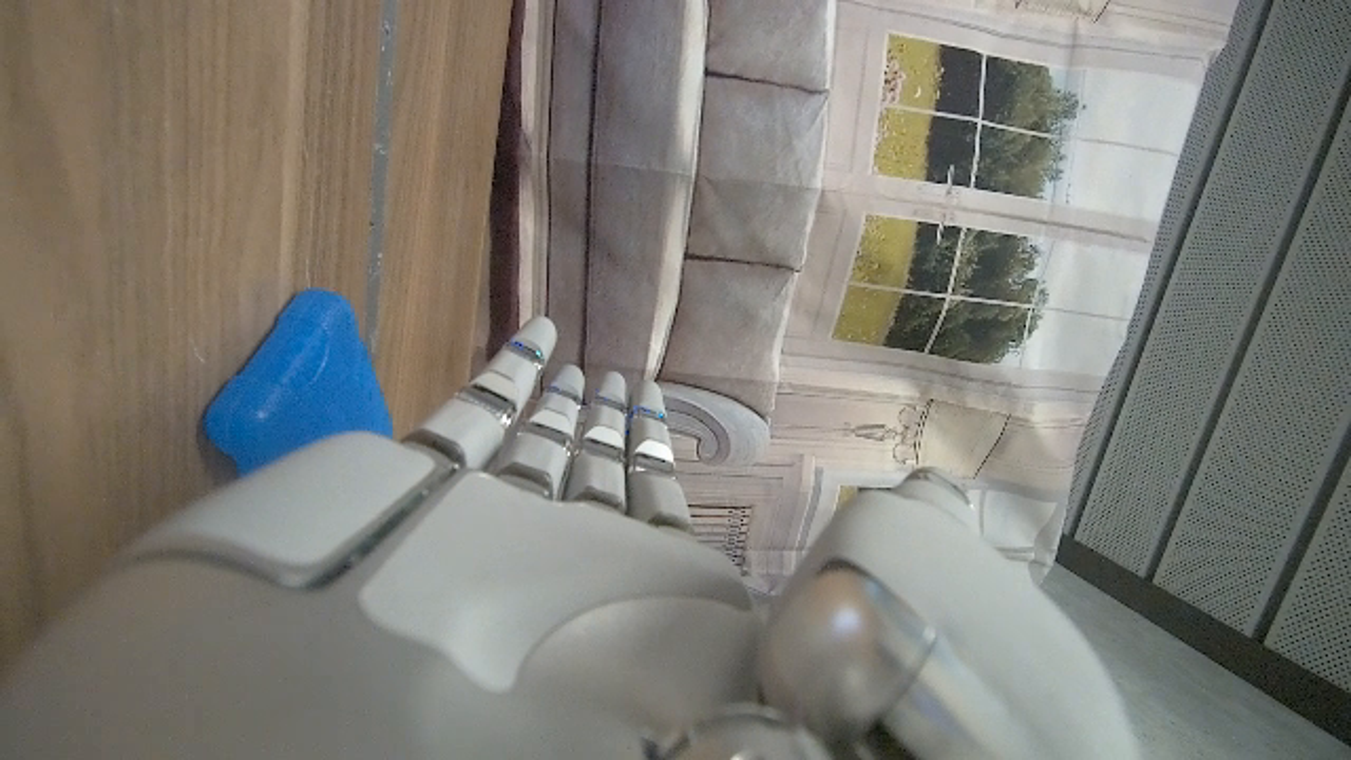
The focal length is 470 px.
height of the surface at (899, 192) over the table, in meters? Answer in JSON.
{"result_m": 0.479}
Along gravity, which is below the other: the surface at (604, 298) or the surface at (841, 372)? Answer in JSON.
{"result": "surface at (604, 298)"}
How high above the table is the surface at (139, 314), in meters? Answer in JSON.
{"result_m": 0.000}
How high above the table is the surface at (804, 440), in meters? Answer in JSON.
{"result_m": 0.452}
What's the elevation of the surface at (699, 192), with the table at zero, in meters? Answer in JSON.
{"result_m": 0.242}
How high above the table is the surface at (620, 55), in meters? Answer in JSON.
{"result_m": 0.129}
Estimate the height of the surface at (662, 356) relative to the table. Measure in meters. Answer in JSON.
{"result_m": 0.236}
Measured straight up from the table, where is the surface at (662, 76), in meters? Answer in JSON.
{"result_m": 0.178}
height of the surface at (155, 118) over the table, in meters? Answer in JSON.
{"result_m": 0.000}
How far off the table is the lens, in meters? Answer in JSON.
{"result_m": 0.159}
